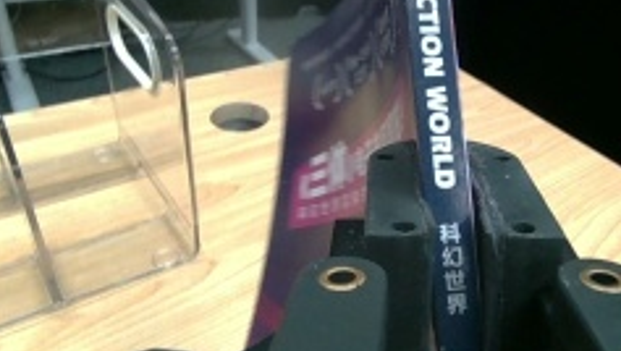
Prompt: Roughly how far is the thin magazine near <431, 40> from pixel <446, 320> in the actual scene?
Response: about 4.4 cm

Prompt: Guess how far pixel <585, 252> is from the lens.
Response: about 37.9 cm

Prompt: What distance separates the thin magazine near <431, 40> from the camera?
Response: about 8.9 cm

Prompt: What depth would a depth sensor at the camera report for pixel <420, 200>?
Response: about 8.7 cm

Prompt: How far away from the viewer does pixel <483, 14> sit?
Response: about 157.0 cm

